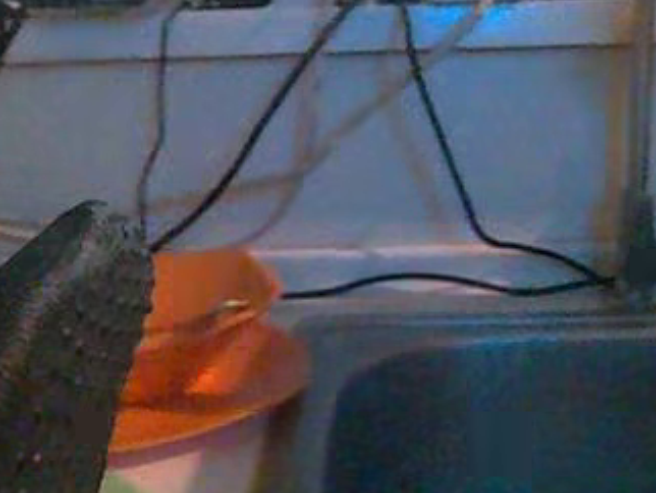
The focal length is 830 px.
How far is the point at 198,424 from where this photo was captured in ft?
1.542

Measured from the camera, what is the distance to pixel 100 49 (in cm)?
63.3

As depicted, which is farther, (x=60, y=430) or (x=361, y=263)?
(x=361, y=263)

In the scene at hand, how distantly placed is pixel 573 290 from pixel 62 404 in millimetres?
617

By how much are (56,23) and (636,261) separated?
1.555 ft

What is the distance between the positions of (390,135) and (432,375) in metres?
0.190

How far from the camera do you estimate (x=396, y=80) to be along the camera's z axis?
627 millimetres

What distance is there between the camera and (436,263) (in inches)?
26.28

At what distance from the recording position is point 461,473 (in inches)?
23.45

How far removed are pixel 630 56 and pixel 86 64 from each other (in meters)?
0.415

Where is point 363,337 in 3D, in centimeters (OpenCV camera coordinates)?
(2.5, 6.4, 59.3)

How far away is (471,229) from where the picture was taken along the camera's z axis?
26.09 inches

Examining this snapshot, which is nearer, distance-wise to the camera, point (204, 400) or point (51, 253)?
point (51, 253)

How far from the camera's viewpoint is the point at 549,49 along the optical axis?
61.8cm

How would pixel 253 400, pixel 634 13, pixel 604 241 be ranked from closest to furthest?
pixel 253 400, pixel 634 13, pixel 604 241

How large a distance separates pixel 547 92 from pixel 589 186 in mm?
83

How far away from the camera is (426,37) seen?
60.9 centimetres

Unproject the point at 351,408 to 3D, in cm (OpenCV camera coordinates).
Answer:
(1.4, 10.1, 52.5)

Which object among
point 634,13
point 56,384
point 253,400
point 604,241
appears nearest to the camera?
point 56,384

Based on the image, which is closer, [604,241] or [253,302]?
[253,302]

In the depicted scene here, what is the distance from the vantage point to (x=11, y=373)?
0.224 ft

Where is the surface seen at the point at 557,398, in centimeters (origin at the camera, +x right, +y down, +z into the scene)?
(16.4, 10.8, 59.5)

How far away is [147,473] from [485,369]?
26.0cm
